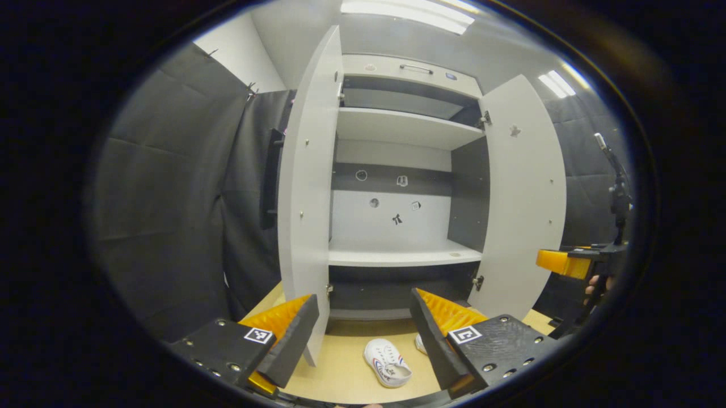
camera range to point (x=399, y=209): 0.542 m
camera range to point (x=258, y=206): 0.693 m
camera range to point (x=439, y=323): 0.084 m
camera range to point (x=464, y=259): 0.352 m
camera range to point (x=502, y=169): 0.308 m
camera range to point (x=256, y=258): 0.688 m
